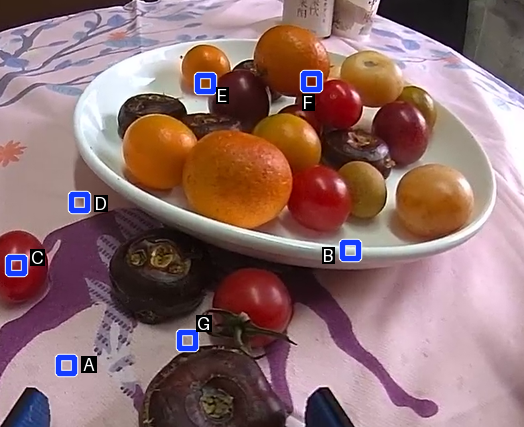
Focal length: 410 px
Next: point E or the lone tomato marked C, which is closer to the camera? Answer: the lone tomato marked C
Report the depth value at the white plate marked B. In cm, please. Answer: 15cm
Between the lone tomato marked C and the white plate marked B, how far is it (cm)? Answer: 13cm
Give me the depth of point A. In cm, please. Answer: 14cm
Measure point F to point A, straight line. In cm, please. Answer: 20cm
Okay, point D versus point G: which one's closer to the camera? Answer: point G
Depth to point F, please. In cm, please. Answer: 23cm
